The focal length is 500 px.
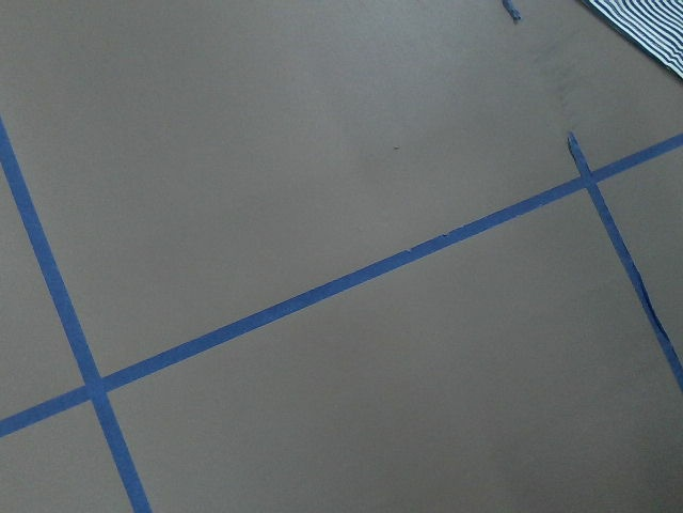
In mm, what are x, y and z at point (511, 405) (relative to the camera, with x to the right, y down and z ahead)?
(127, 110, 372)

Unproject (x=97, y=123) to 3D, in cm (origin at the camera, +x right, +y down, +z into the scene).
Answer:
(-17.2, -9.6, 35.0)

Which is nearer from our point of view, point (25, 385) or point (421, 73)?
point (25, 385)

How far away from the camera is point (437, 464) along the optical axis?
1.171 feet

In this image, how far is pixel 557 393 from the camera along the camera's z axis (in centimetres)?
38.0

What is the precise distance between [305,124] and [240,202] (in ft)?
0.255

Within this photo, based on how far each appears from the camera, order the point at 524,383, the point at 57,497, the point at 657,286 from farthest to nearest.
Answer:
the point at 657,286
the point at 524,383
the point at 57,497

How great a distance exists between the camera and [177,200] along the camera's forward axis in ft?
1.154

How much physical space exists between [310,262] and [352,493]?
164 millimetres

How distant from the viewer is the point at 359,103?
0.385 m

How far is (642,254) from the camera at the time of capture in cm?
40.8

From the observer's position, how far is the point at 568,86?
1.373ft

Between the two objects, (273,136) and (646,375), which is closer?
(273,136)

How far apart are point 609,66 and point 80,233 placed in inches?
17.53

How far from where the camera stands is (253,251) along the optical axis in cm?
35.6

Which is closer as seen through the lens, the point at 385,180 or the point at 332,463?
the point at 332,463

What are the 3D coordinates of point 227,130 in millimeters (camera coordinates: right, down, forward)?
(-84, -94, 364)

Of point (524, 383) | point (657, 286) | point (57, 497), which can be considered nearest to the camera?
point (57, 497)

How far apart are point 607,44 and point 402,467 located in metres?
0.392

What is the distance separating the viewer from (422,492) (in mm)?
353

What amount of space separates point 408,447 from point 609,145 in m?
0.297

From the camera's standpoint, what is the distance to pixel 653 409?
391mm

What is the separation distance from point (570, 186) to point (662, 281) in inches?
4.32
